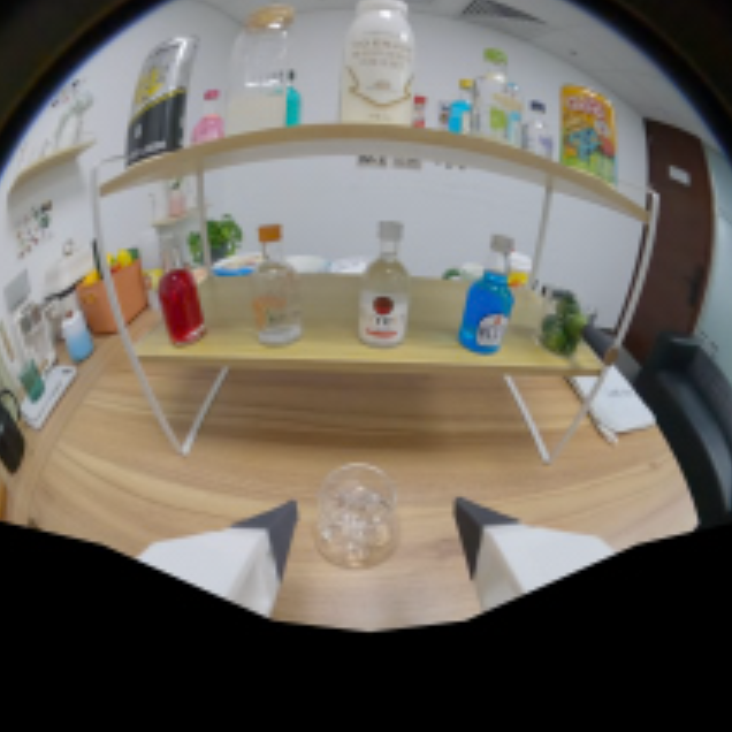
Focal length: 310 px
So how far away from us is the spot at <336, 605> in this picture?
20.5 centimeters from the camera.

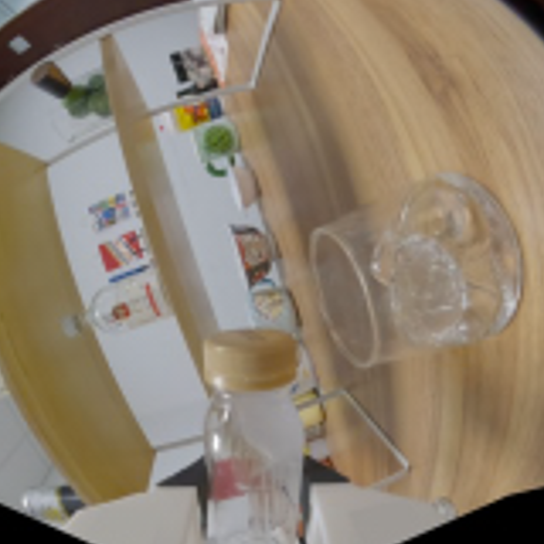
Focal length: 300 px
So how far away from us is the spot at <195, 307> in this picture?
20.5 centimeters from the camera.

